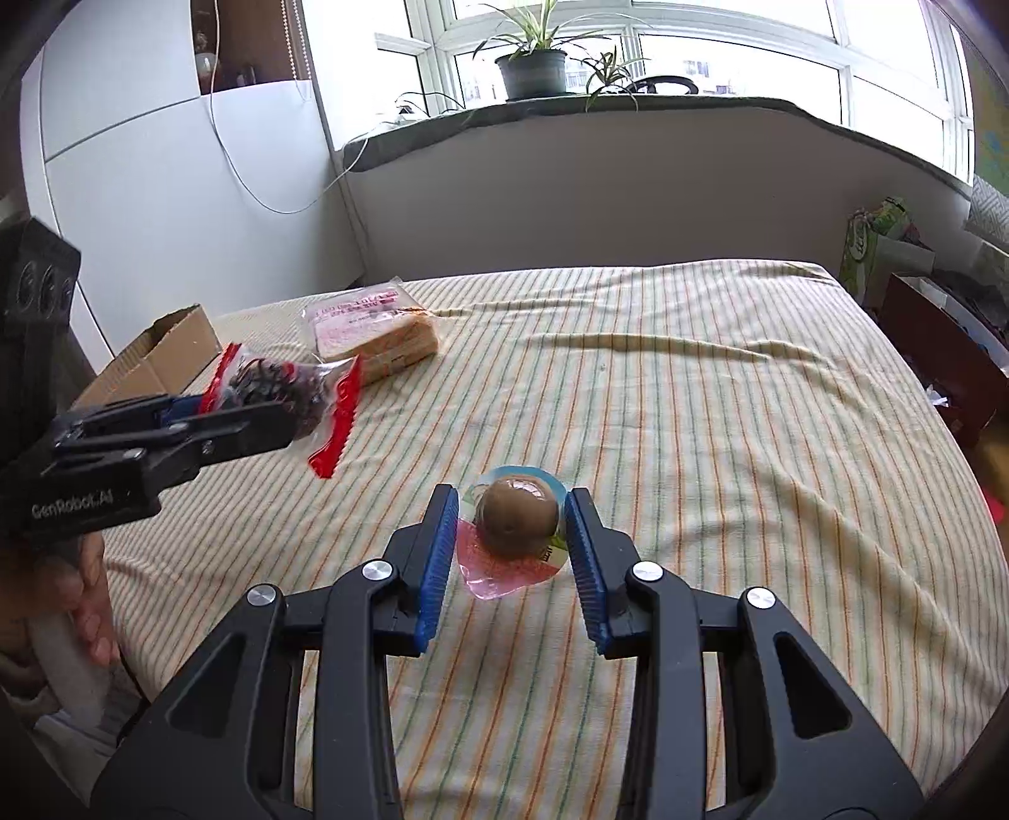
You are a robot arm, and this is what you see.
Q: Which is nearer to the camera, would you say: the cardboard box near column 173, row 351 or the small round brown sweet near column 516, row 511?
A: Should be the small round brown sweet.
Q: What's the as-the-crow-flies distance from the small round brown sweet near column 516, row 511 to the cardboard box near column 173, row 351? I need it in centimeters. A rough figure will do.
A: I'd say 40 cm.
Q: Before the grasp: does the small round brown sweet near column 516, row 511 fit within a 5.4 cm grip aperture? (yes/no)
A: yes
